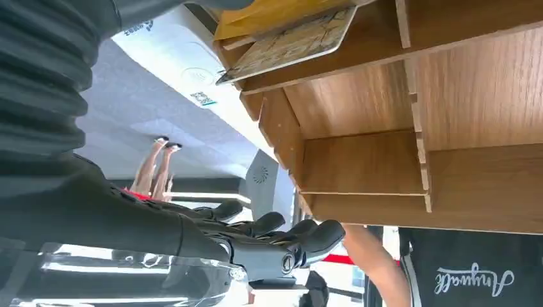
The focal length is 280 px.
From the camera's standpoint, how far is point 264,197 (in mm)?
1373

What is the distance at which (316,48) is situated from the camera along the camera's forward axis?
9.6cm

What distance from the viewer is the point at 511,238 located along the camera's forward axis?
2.234ft

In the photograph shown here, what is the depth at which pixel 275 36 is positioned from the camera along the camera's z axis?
0.141 m

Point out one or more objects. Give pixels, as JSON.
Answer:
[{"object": "sensor", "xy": [172, 61]}, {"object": "patterned card", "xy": [289, 44]}]
